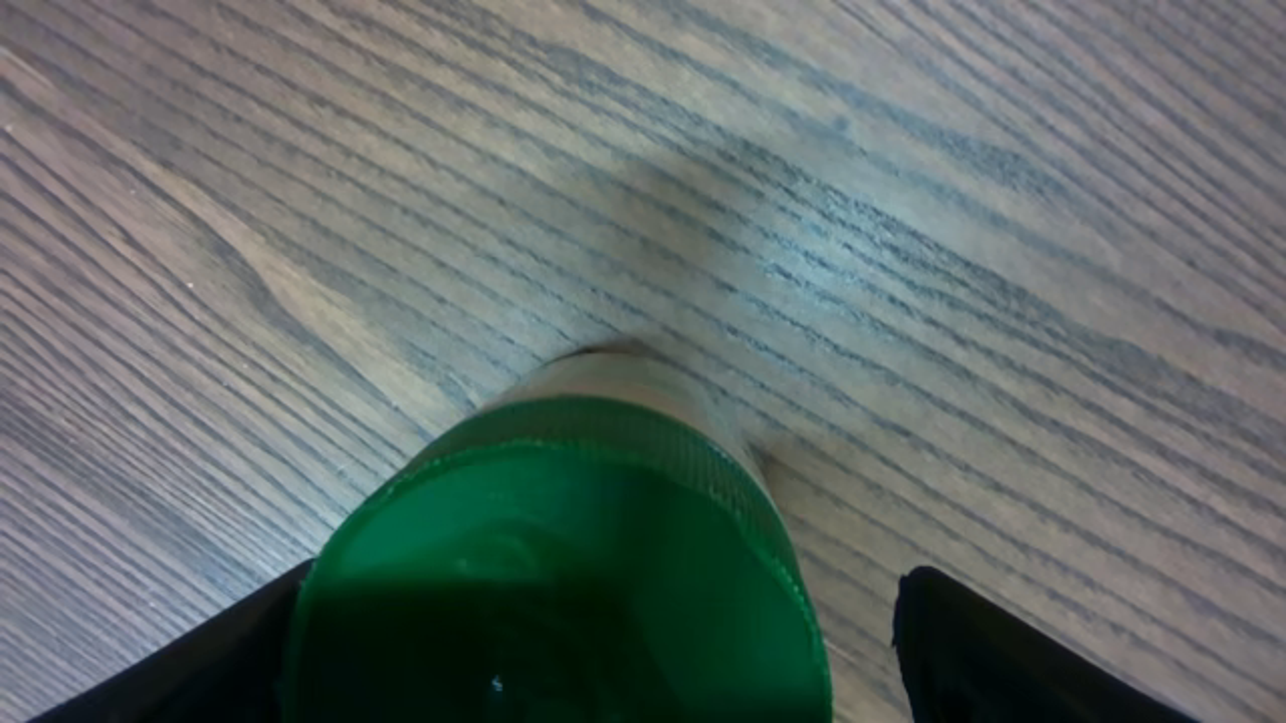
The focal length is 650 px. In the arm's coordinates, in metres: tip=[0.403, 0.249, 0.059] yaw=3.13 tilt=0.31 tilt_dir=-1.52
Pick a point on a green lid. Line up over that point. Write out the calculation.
Green lid: pixel (555, 581)
Spot straight below the gripper: (635, 597)
Error right in the picture ≈ -0.007 m
Error up in the picture ≈ 0.014 m
Picture right, in the arm's axes = (cos(yaw), sin(yaw)) = (cos(3.13), sin(3.13)) = (-1.000, 0.012)
Picture up, in the arm's axes = (-sin(yaw), cos(yaw)) = (-0.012, -1.000)
Move = error right × picture right + error up × picture up = -0.007 × (-1.000, 0.012) + 0.014 × (-0.012, -1.000) = (0.007, -0.014) m
Target = tip + move = (0.403, 0.249) + (0.007, -0.014) = (0.410, 0.235) m
Distance to move = √(0.007² + (-0.014)²) = 0.016 m
Lined up before the move (within 0.02 m)? 0.016 < 0.02, so yes
